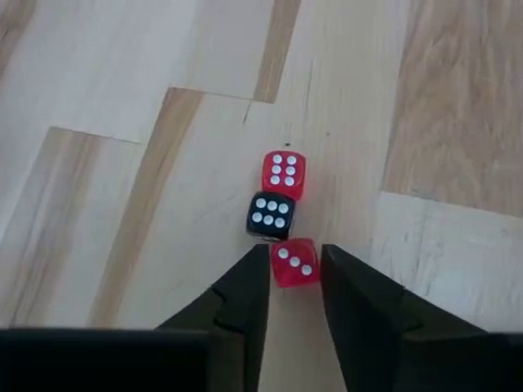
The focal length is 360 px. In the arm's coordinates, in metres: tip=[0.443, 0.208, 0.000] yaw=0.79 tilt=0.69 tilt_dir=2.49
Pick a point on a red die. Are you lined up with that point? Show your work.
Red die: at (283, 172)
Where the gripper would land if it went straight down: (299, 259)
Error right in the picture ≈ -0.003 m
Error up in the picture ≈ 0.028 m
Picture right, in the arm's axes = (cos(yaw), sin(yaw)) = (cos(0.79), sin(0.79)) = (0.704, 0.710)
Picture up, in the arm's axes = (-sin(yaw), cos(yaw)) = (-0.710, 0.704)
Move = error right × picture right + error up × picture up = -0.003 × (0.704, 0.710) + 0.028 × (-0.710, 0.704) = (-0.022, 0.018) m
Target = tip + move = (0.443, 0.208) + (-0.022, 0.018) = (0.421, 0.226) m
Length of the move = √((-0.022)² + 0.018²) = 0.028 m
Lined up (within 0.02 m)? 0.028 ≥ 0.02, so no
